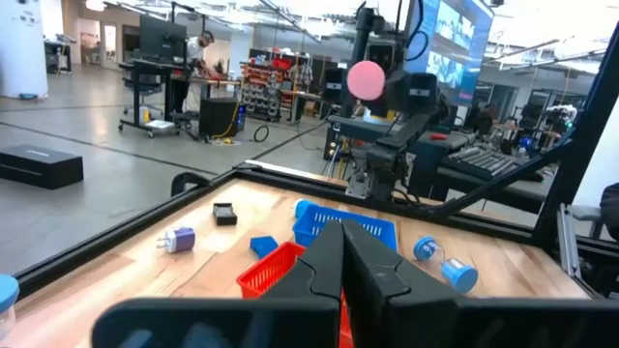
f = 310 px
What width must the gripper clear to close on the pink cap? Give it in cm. about 6.0 cm
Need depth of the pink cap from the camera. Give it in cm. about 51.7 cm
